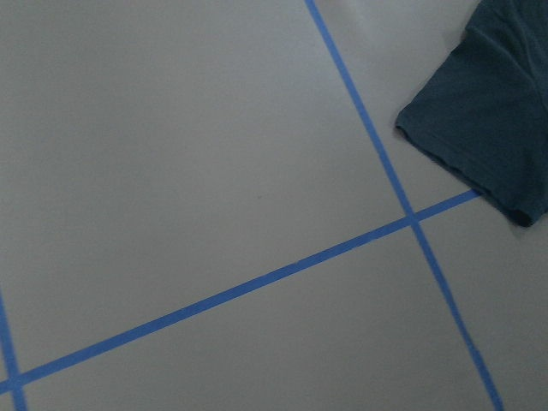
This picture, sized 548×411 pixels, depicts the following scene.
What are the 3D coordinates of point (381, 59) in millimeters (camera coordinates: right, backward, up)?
(127, -471, 175)

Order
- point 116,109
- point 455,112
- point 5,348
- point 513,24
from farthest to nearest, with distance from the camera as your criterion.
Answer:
1. point 513,24
2. point 455,112
3. point 116,109
4. point 5,348

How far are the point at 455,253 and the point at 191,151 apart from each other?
299 millimetres

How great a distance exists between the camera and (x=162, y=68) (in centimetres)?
43.7

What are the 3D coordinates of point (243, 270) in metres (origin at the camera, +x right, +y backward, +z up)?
(-0.030, -0.392, -0.061)

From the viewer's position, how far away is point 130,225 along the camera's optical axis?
1.283 feet

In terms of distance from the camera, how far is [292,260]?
1.312ft

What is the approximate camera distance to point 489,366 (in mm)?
394

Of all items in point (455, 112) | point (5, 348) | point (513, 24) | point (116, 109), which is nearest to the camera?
point (5, 348)

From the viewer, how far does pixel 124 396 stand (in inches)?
13.91

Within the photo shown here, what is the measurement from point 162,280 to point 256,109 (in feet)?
0.676

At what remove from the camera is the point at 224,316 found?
0.380 m

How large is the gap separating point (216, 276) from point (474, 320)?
0.265 m

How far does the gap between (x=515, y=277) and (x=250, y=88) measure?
0.350 m

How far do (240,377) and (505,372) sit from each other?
263 mm

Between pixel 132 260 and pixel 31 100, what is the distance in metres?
0.201

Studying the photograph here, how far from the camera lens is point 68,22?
0.439m

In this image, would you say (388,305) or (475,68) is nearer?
(388,305)

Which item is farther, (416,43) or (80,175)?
(416,43)

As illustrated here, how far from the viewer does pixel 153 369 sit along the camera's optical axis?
1.186ft

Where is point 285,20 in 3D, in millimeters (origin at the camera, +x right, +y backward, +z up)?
(13, -470, 222)

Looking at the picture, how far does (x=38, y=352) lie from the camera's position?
355 millimetres

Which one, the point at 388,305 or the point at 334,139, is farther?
the point at 334,139
